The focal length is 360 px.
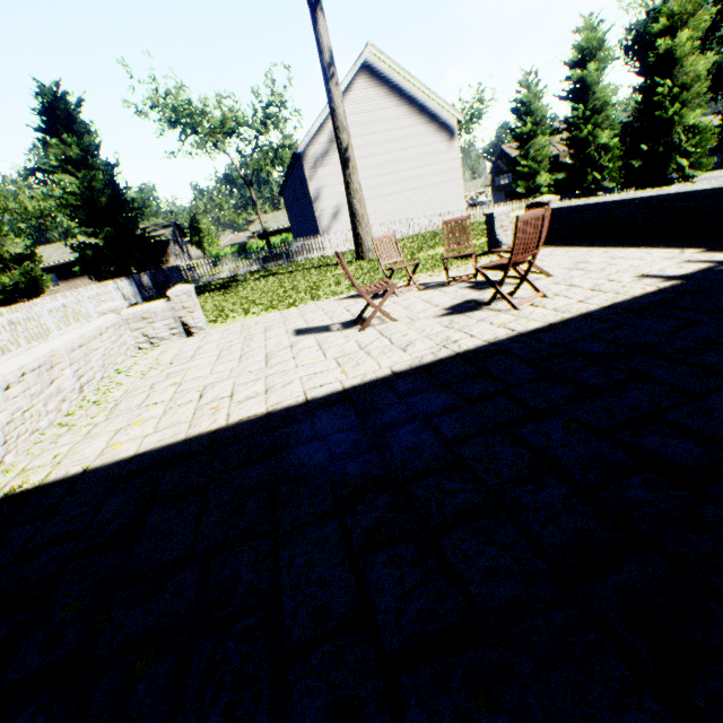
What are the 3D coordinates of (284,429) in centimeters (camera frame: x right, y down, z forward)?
(-65, 57, 303)

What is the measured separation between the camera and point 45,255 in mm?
39500

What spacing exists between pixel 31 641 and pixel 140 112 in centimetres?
4866

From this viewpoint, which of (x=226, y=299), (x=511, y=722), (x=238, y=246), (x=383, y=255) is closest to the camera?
(x=511, y=722)

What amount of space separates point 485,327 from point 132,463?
3818mm

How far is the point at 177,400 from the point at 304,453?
2359mm

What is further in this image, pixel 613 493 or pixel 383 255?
pixel 383 255

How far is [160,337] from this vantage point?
24.3 ft

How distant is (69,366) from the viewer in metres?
5.04

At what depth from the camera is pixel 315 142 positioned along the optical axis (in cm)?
2127

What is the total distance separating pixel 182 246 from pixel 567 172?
43.3 metres

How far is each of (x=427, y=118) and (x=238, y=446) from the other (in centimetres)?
2562

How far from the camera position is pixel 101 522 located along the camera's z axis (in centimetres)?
240

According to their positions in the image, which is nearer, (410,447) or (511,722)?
(511,722)

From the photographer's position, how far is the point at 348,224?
23109mm

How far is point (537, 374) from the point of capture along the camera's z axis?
9.72 ft

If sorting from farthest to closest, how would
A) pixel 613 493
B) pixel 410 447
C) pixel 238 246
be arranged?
pixel 238 246, pixel 410 447, pixel 613 493

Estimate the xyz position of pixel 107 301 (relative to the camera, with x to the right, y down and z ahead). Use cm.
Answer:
(-1016, -242, 1448)

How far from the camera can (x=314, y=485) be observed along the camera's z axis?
7.48ft

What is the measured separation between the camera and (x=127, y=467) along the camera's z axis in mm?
3020

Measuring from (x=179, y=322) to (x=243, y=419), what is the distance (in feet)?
16.5

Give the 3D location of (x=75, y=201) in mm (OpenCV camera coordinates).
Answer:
(-16537, -9231, 20875)

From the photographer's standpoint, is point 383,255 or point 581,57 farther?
point 581,57
